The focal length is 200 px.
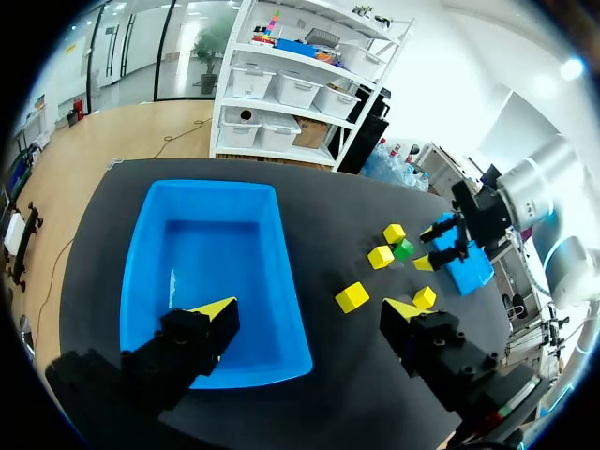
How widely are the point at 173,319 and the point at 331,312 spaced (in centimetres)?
22.4

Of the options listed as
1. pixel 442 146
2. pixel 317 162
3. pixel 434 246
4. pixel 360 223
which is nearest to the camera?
pixel 360 223

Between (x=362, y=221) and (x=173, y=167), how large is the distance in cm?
39.7

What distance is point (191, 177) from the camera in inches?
12.02

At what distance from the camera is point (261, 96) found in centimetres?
111.6

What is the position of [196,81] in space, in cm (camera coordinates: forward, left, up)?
(183.4, 157.9, 207.5)

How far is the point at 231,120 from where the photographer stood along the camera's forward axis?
3.847ft

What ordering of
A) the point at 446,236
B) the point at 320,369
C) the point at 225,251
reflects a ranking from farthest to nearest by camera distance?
the point at 446,236, the point at 225,251, the point at 320,369

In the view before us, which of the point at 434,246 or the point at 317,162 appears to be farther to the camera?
the point at 317,162

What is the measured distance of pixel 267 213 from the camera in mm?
256

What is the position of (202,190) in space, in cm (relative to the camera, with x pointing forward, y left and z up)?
(22.3, 13.7, 4.9)

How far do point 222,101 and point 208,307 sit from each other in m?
1.39

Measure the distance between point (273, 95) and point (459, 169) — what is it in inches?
94.76

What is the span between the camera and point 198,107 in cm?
187.3

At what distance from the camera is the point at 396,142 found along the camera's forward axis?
2283 millimetres

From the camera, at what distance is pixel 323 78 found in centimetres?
142.1

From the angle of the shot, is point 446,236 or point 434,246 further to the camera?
point 434,246

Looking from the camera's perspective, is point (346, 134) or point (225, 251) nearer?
point (225, 251)

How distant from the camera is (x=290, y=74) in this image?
1.11 m

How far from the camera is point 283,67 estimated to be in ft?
4.14

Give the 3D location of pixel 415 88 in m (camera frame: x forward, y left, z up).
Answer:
(1.644, -1.266, 1.671)

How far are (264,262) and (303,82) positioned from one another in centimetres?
132.0

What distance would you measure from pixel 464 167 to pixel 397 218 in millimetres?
2718
